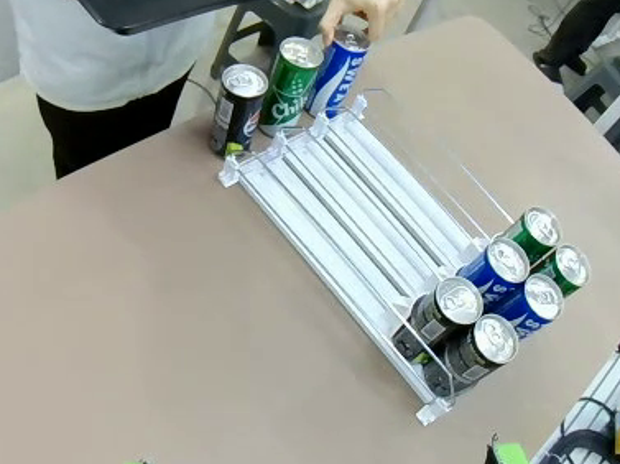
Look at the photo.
the can at pixel 245,84 aperture needed: 49 millimeters
the can at pixel 245,84 z-depth: 634 millimeters
